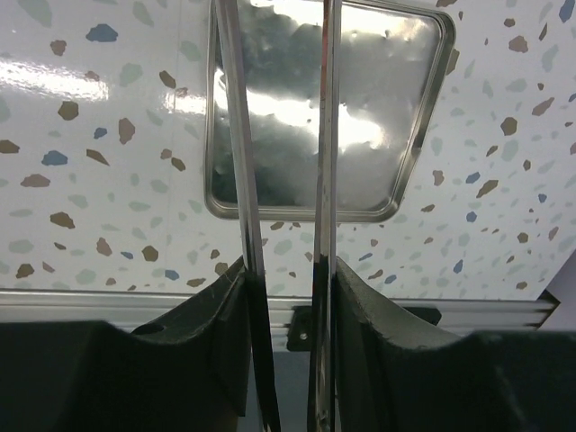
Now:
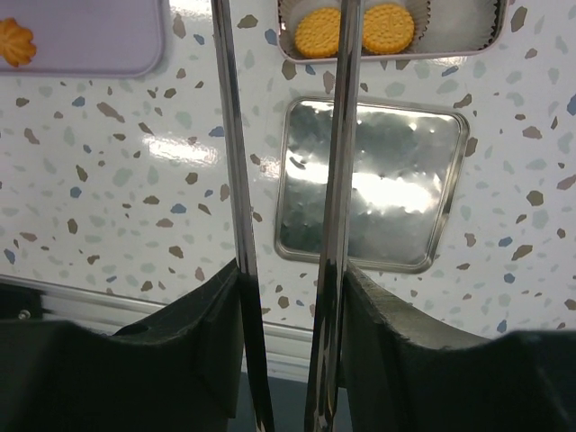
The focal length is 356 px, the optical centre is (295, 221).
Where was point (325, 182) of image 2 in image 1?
[270, 113]
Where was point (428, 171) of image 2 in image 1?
[400, 95]
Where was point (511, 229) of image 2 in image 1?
[481, 162]
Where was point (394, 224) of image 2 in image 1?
[356, 164]
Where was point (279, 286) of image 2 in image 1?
[215, 251]
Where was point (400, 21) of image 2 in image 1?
out of view
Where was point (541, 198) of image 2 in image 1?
[514, 126]
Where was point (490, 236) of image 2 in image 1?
[459, 172]
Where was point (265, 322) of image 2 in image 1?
hidden
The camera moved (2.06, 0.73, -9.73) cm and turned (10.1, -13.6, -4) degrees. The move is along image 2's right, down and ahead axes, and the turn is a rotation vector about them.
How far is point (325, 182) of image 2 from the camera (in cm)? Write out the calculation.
In image 1: (270, 113)
Lens distortion: small
With the camera's turn undone = (270, 113) rotated by (-10.1, 13.6, 4) degrees = (360, 179)
Shift in x = 360 − 325 = 35 px
Pixels from centre = 360 − 295 = 65 px
Depth = (focal length × move right − pixels from centre × move ahead) / shift = (356 × 2.06 − 65 × (-9.73)) / 35 = (733.36 − (-632.45)) / 35 = 1365.81 / 35 = 39.0 cm
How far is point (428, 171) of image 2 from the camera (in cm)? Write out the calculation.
In image 1: (400, 95)
Lens distortion: small
With the camera's turn undone = (400, 95) rotated by (-10.1, 13.6, 4) degrees = (501, 164)
Shift in x = 501 − 428 = 73 px
Pixels from centre = 501 − 295 = 206 px
Depth = (focal length × move right − pixels from centre × move ahead) / shift = (356 × 2.06 − 206 × (-9.73)) / 73 = (733.36 − (-2004.38)) / 73 = 2737.74 / 73 = 37.5 cm
